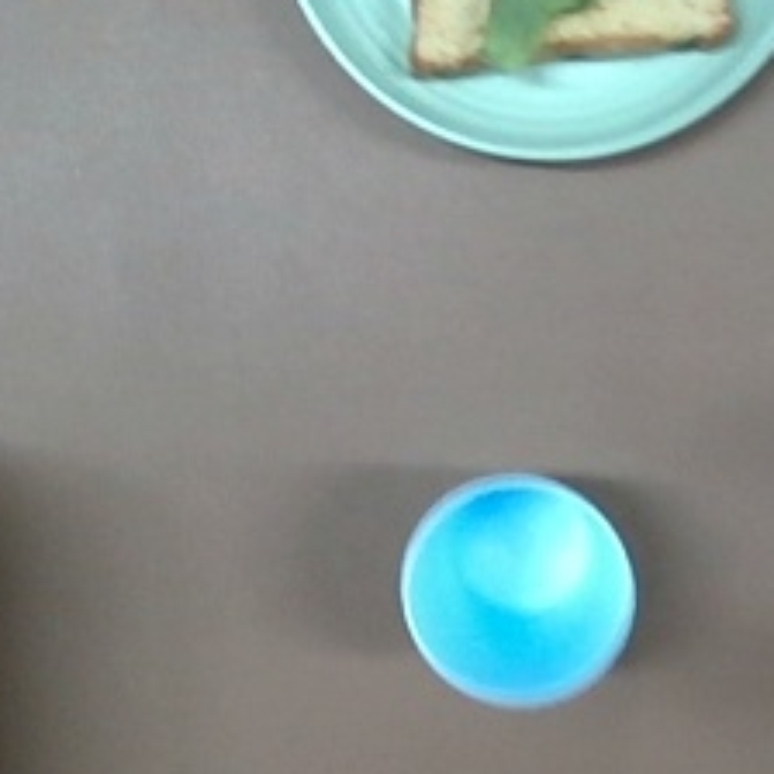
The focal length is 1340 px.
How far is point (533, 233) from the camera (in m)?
0.508
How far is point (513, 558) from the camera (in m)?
0.521
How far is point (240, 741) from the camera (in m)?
0.549
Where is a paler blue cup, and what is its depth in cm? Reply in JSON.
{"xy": [520, 592], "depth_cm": 52.5}
